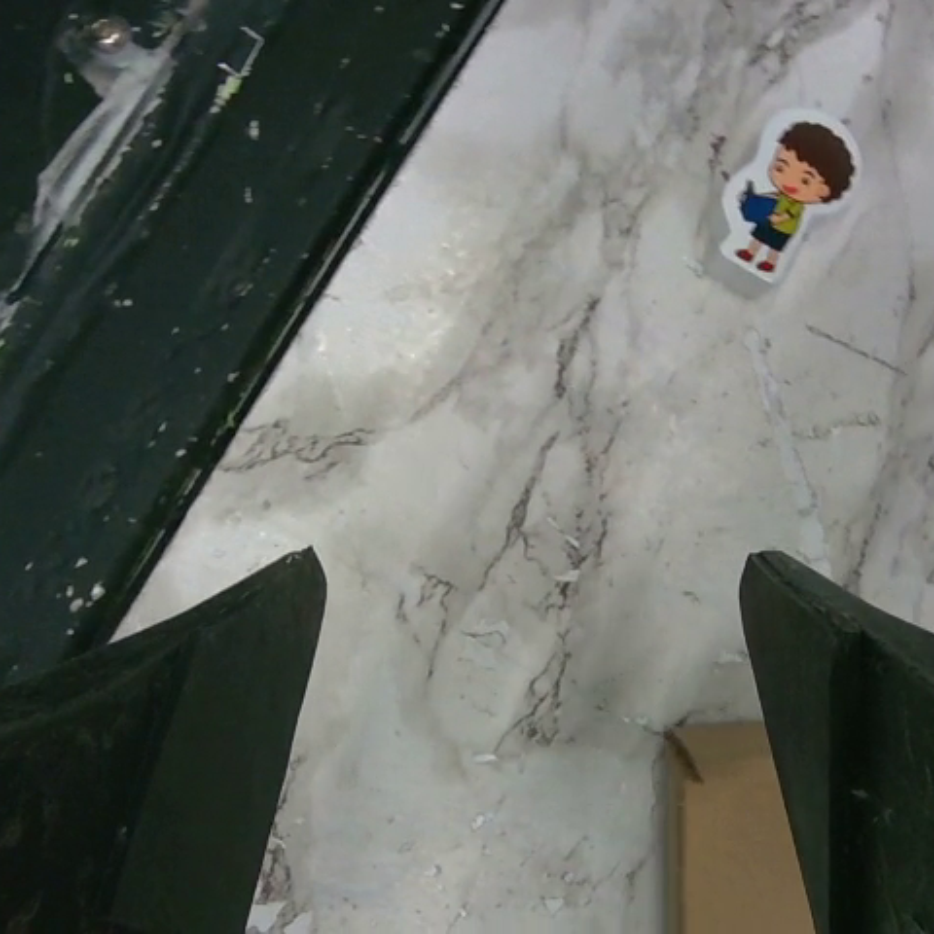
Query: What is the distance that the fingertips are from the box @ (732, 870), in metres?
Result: I'd put it at 0.125 metres.
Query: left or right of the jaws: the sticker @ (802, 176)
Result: I'd say right.
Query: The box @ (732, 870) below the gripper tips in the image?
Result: Yes.
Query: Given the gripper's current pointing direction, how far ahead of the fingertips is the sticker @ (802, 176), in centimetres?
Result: 11.1 centimetres more.
